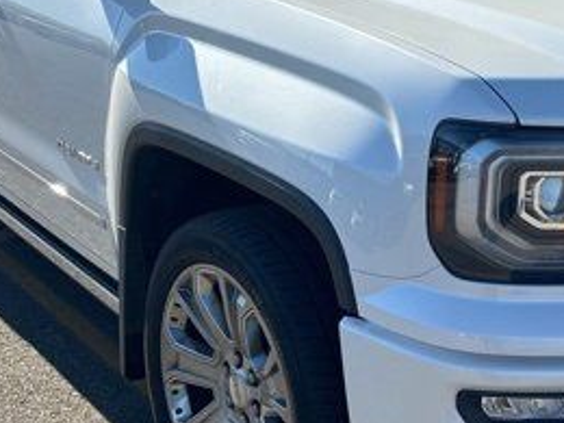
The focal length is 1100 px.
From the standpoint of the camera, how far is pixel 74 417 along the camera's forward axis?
3.63 meters

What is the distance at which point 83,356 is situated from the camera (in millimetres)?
4068

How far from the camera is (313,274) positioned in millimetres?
2484

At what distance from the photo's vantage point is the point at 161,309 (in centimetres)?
296

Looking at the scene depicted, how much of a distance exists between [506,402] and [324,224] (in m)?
0.51

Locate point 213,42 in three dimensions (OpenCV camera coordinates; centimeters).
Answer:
(-16, -41, 270)

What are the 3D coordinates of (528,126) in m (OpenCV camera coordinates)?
(0.46, -0.16, 2.02)

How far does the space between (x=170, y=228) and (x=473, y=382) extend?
1.35 meters

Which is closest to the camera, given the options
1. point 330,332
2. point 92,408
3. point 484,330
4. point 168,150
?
point 484,330

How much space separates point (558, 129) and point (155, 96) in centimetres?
116

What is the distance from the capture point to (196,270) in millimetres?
2774

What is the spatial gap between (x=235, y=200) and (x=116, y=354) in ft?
4.55

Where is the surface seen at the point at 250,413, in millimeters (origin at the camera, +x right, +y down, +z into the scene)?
(-74, 491, 2723)

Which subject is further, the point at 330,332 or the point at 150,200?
the point at 150,200

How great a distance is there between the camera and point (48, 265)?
500 centimetres

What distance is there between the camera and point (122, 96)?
2.98 m

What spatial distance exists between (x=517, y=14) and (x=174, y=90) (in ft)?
2.84

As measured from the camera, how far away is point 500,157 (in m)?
2.01

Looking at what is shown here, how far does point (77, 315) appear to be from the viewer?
444 centimetres

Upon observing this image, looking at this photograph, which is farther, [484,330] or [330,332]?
[330,332]

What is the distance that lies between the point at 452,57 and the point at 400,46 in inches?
4.7

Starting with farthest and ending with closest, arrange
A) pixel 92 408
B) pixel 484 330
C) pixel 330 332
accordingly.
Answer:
pixel 92 408 → pixel 330 332 → pixel 484 330

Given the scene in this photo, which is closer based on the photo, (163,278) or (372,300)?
(372,300)
